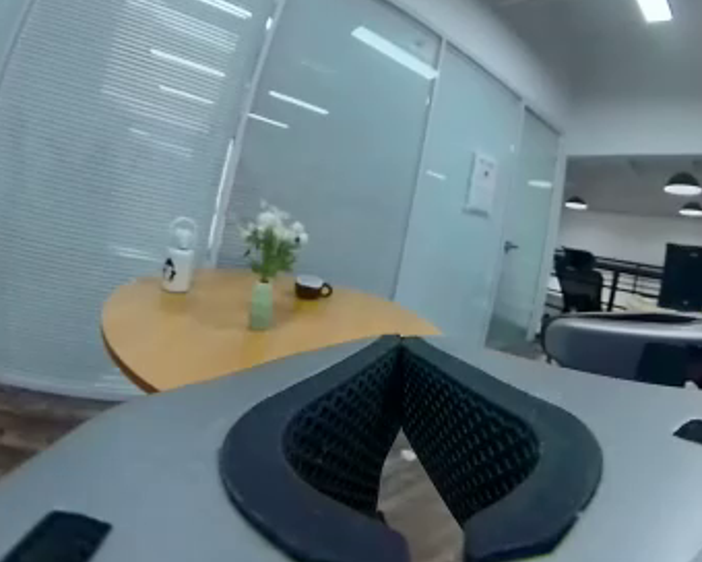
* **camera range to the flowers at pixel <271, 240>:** 0.78 meters
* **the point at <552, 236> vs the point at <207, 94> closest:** The point at <207, 94>
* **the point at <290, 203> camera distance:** 1.47 meters
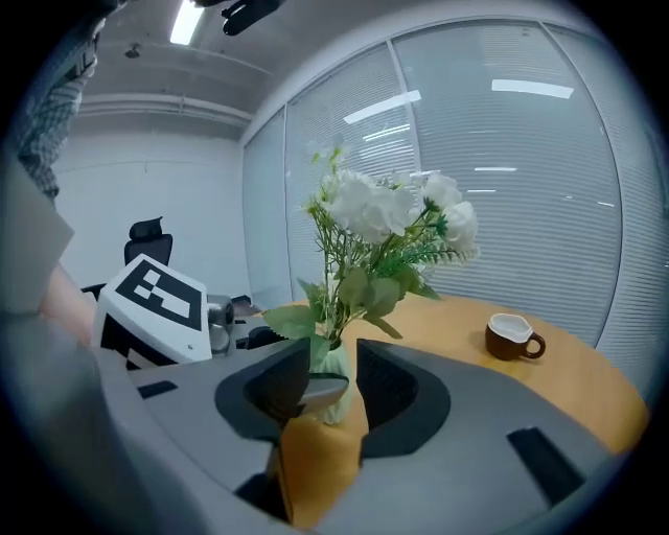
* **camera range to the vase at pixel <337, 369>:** 0.13 meters
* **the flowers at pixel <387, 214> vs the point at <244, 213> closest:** The flowers at pixel <387, 214>
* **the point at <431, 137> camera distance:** 0.55 meters
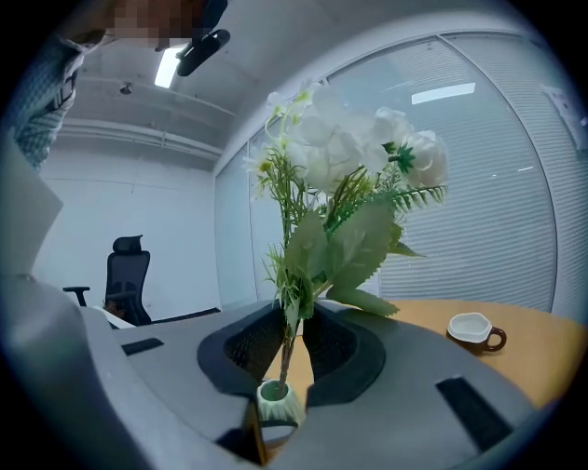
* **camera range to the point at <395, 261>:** 0.58 meters
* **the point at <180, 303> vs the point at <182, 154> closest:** The point at <180, 303>
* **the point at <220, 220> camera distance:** 1.90 meters
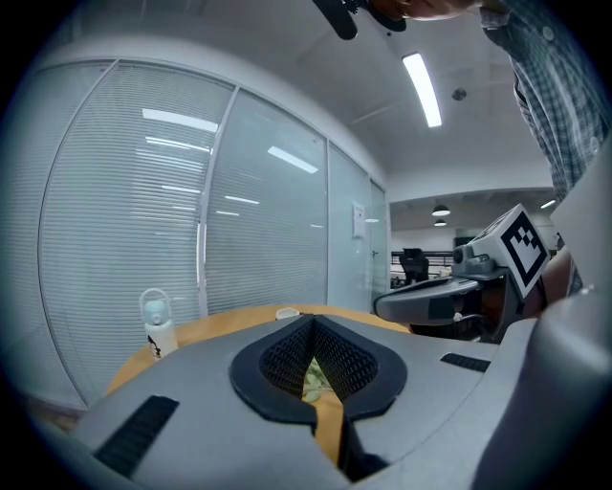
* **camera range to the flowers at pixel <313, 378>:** 0.29 meters
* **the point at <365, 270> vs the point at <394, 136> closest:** The point at <365, 270>
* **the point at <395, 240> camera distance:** 4.78 meters
